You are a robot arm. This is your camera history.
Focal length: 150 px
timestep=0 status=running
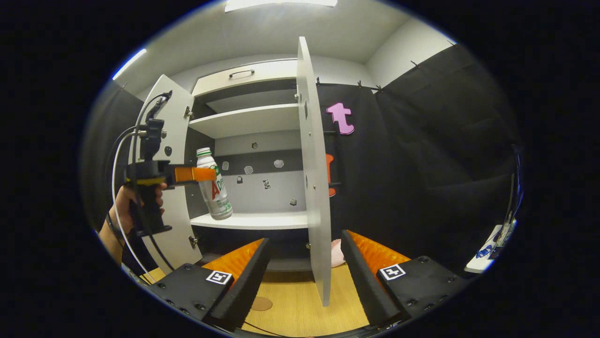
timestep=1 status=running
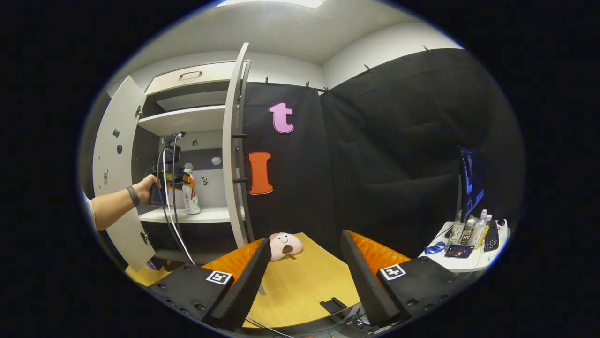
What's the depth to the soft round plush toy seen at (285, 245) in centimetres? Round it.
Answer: 78 cm
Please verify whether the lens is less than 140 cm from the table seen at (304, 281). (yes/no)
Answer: yes
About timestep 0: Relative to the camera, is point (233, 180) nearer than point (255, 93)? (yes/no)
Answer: no
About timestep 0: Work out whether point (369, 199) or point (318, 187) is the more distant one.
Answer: point (369, 199)
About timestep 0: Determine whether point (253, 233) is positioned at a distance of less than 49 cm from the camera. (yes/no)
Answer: no
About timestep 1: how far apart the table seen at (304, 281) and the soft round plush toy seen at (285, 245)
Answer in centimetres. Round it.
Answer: 28 cm
